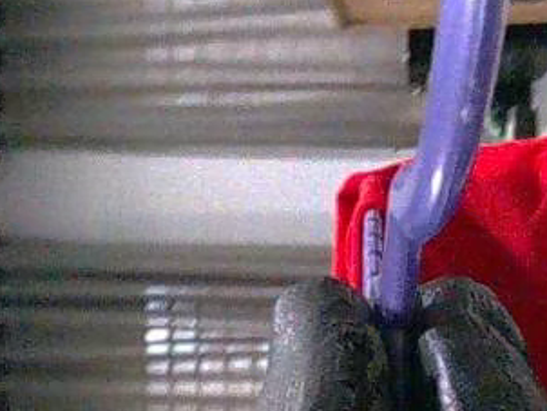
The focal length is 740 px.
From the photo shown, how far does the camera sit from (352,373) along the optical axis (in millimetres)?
70

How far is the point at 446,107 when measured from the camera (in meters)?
0.067

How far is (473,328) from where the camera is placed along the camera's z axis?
0.251ft

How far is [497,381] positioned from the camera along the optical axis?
6.8cm

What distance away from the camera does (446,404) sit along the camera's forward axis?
0.218 feet

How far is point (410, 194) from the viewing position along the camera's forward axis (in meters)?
0.074

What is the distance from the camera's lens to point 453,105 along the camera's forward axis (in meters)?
0.066
